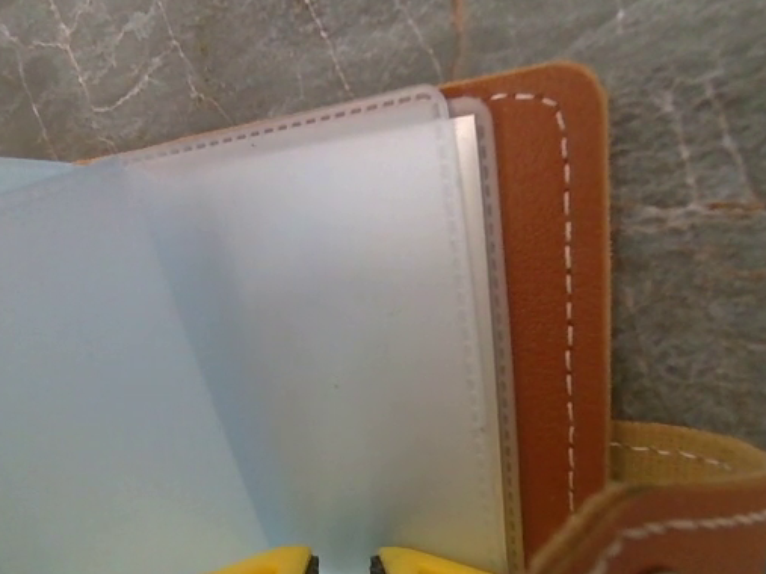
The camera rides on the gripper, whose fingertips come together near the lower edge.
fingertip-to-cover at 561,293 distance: 2.1 inches
